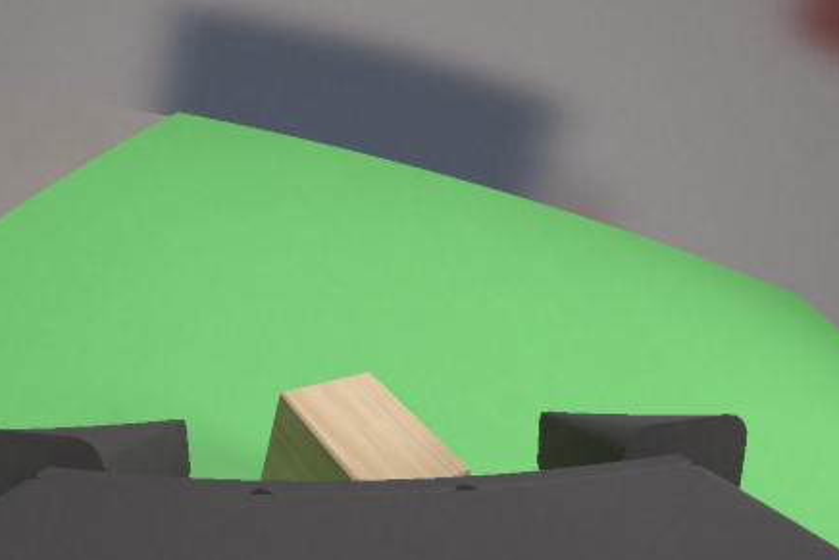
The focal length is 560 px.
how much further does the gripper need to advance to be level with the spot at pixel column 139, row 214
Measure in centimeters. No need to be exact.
21 cm
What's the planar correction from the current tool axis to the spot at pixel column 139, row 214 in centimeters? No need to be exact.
15 cm to the left; 9 cm up
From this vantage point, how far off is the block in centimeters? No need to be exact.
14 cm
